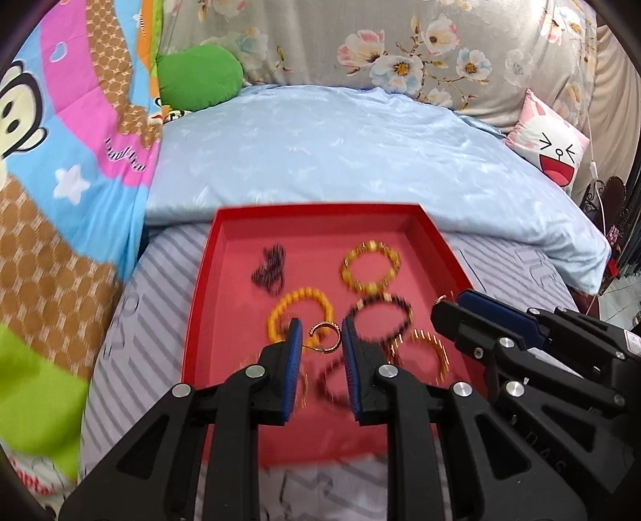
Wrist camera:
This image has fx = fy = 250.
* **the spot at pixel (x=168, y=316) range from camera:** 209 mm
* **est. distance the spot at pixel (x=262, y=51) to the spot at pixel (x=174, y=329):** 976 mm
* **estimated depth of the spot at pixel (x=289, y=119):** 515 mm
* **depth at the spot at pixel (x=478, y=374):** 174 mm
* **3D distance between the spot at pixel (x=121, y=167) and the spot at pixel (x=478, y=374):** 542 mm
